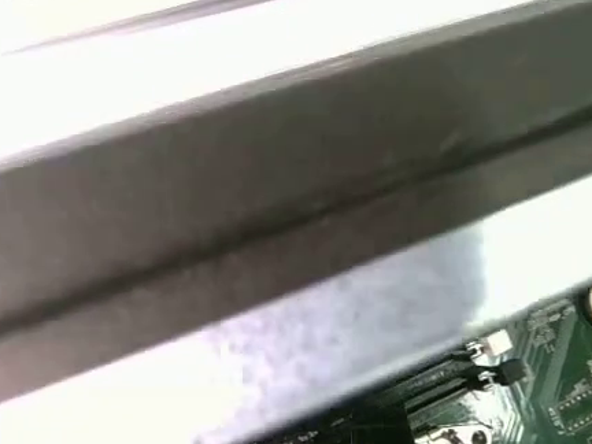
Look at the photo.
Given the point at (x=340, y=324) and the point at (x=36, y=32), return the one farther from the camera.
The point at (x=36, y=32)
Does the point at (x=509, y=439) fall at a range of less than 40 cm from the camera?
Yes
Tell me the depth offset from the point at (x=478, y=256) to the point at (x=532, y=330). In cm, please.
15.2 cm
Quick one: depth of the point at (x=503, y=391)? In cm, please.
18.0 cm
Work out how far the point at (x=224, y=317) is from the camera's viewpoint. In cm, please.
3.1 cm
